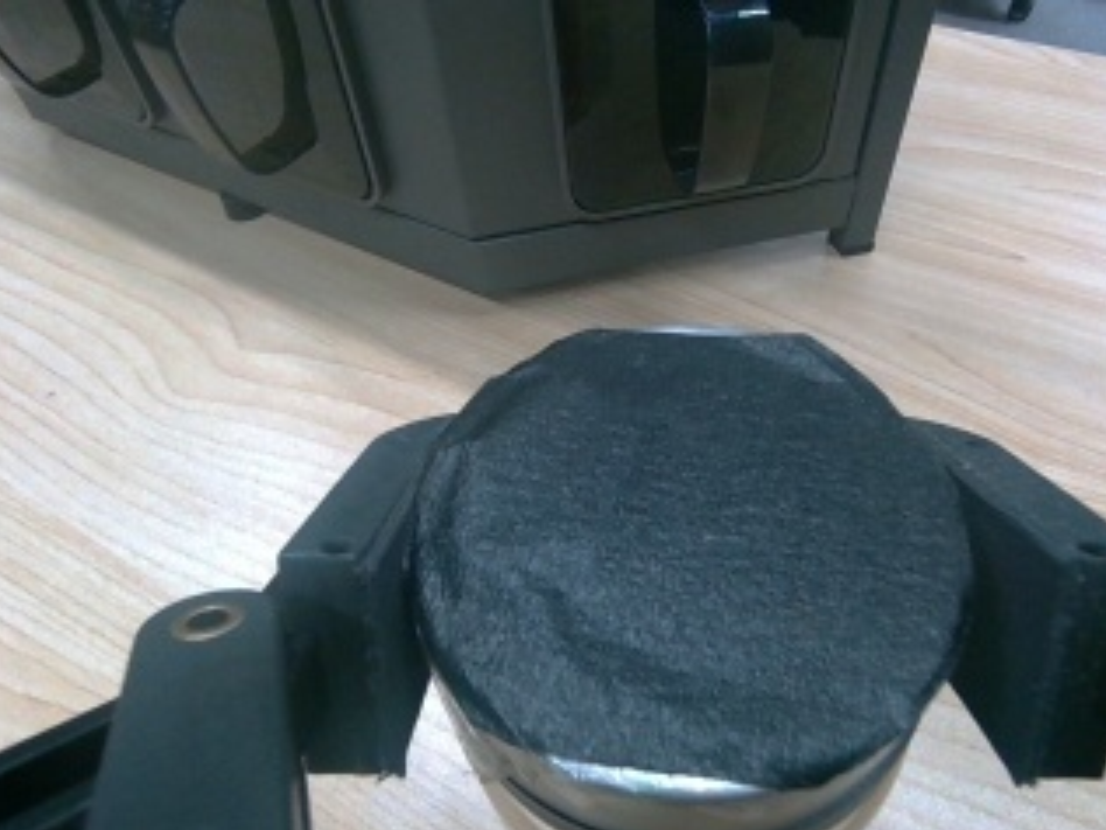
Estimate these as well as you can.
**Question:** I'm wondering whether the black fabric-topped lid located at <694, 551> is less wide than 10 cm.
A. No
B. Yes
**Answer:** B

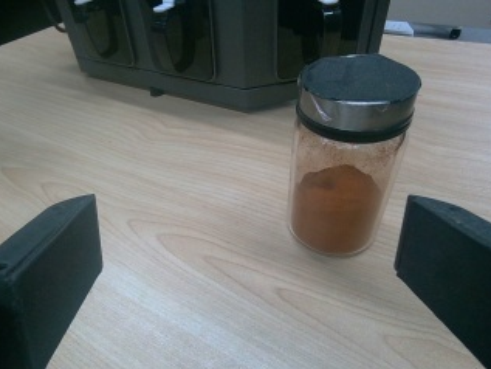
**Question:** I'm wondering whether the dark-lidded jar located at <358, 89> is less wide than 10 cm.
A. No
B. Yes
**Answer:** B

